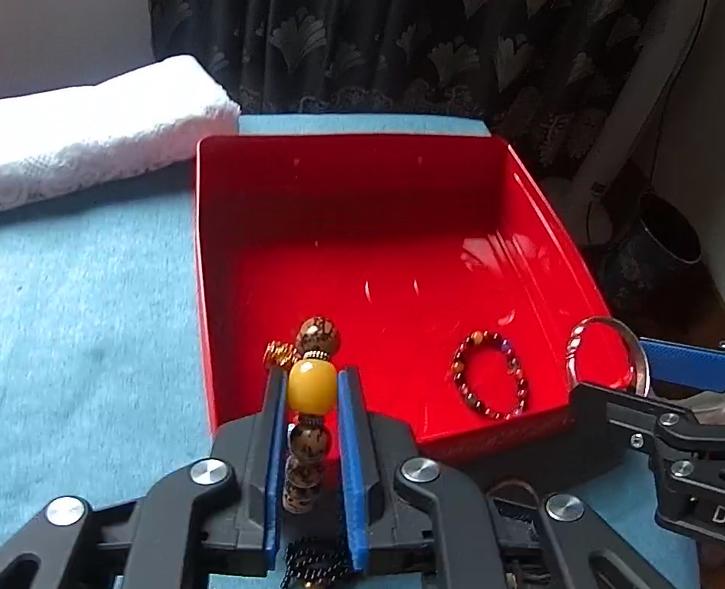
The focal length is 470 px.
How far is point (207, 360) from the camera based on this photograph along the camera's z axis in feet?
0.682

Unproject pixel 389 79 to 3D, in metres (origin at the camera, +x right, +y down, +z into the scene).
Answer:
(0.067, -0.464, 0.950)

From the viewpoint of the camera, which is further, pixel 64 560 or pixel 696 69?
pixel 696 69

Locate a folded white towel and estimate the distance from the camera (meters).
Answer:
(51, 144), 0.300 meters

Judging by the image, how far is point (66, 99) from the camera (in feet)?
1.120

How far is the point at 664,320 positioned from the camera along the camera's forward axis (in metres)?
1.073

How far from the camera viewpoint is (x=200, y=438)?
0.820 ft

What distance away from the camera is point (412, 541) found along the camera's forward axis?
0.069m

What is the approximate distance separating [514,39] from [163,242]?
0.920 m

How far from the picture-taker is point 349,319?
31.8 cm

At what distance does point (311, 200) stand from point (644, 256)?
91.8cm

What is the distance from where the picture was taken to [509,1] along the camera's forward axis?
0.837 metres

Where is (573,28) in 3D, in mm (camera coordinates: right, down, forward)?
(527, -620, 919)

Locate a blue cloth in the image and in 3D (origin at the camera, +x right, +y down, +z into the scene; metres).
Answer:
(28, 352), at (-0.212, 0.042, 0.247)

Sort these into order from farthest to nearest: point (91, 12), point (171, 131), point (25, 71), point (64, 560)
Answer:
point (25, 71) > point (91, 12) > point (171, 131) > point (64, 560)

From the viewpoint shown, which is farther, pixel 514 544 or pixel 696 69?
pixel 696 69

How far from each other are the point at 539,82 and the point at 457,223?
91.6cm

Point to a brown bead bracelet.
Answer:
(312, 413)

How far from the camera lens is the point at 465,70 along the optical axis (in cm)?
102.6

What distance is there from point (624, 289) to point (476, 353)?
0.927 m
